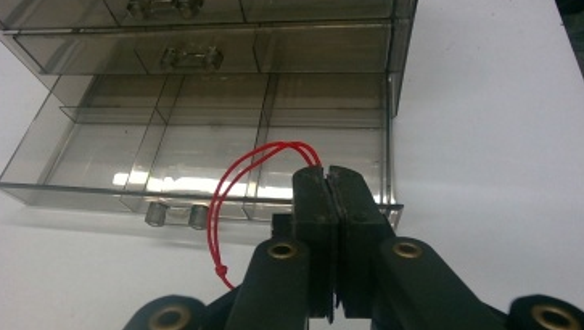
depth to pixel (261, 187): 0.21 metres
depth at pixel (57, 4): 0.18 metres
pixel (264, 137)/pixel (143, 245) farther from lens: pixel (264, 137)
